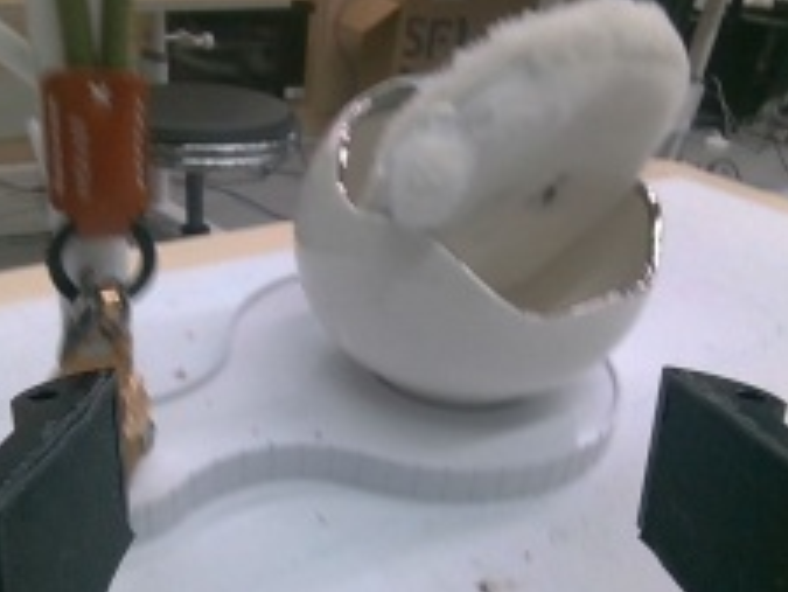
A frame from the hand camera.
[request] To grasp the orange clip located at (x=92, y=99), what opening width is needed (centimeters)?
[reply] Just about 2.3 cm.
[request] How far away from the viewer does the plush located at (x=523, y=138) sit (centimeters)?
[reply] Its depth is about 22.0 cm.
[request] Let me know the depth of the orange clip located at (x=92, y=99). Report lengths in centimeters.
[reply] Estimated at 17.4 cm.
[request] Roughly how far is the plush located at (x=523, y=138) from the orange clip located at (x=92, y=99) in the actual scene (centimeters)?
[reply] They're about 12.1 cm apart.
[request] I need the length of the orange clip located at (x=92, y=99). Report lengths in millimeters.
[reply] 40 mm or so.
